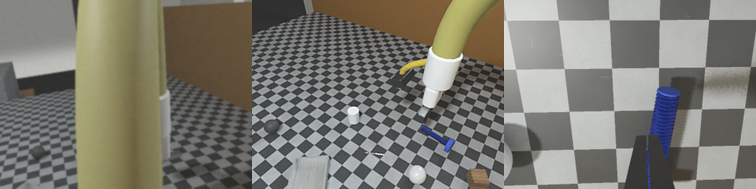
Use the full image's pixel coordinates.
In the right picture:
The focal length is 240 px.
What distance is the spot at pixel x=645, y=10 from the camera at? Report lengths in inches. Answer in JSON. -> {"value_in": 6.0}
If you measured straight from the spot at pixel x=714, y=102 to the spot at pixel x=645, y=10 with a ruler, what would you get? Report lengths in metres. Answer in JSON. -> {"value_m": 0.086}
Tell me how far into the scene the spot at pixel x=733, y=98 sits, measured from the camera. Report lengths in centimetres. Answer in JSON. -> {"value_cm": 17.6}
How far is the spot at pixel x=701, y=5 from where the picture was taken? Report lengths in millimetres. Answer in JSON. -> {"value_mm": 151}
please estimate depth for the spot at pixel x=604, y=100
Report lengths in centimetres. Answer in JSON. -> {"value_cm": 18.0}
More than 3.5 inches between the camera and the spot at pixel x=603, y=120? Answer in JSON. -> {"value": true}
